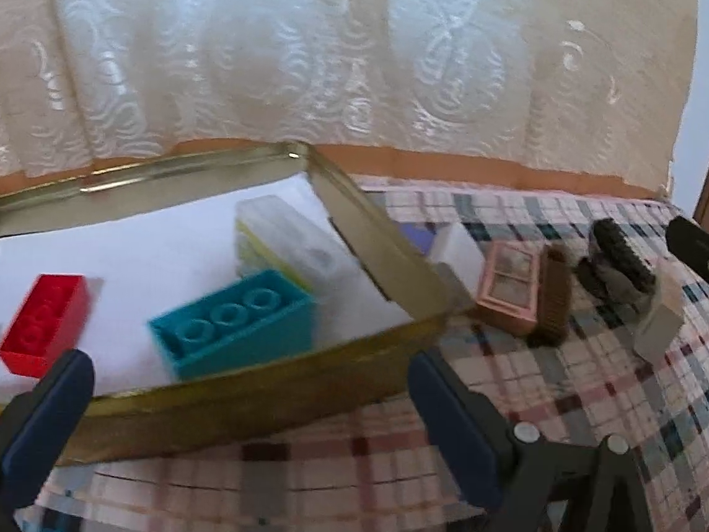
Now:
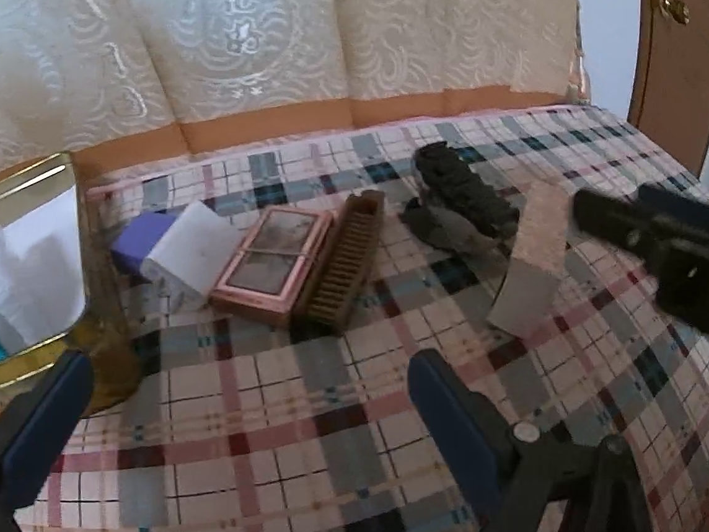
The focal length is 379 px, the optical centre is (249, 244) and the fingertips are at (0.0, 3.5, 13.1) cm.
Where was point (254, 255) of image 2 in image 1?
[500, 277]
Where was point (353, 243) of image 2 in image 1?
[557, 281]
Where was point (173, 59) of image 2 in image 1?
[406, 90]
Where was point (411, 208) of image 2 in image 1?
[581, 263]
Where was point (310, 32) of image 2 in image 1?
[514, 102]
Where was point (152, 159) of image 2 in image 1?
[361, 173]
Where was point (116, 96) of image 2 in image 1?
[354, 105]
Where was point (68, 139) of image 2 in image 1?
[286, 130]
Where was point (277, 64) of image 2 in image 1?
[484, 120]
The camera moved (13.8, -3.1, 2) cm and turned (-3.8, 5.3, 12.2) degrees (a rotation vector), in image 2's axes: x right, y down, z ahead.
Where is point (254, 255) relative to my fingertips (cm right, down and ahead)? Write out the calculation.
Same point in image 1: (500, 277)
Lens distortion: too large to triangulate
Depth: about 19.7 cm
Right of the camera = (x - centre x) * depth / focal length = (254 - 249) * 19.7 / 379 = 0.3 cm
Down from the camera = (y - centre y) * depth / focal length = (255 - 244) * 19.7 / 379 = 0.6 cm
From the fingertips = (right, down, depth) - fingertips = (0.3, 0.6, 19.7) - (0.0, 3.5, 13.1) = (0.3, -2.9, 6.6) cm
If I closed now, would that point be between the fingertips? no
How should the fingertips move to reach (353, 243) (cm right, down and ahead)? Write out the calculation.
Same point in image 1: (557, 281)
Lens distortion: too large to triangulate
Depth: about 19.6 cm
Right of the camera = (x - centre x) * depth / focal length = (353 - 249) * 19.6 / 379 = 5.4 cm
Down from the camera = (y - centre y) * depth / focal length = (243 - 244) * 19.6 / 379 = -0.1 cm
From the fingertips = (right, down, depth) - fingertips = (5.4, -0.1, 19.6) - (0.0, 3.5, 13.1) = (5.4, -3.6, 6.5) cm
If I closed now, would that point be between the fingertips? no
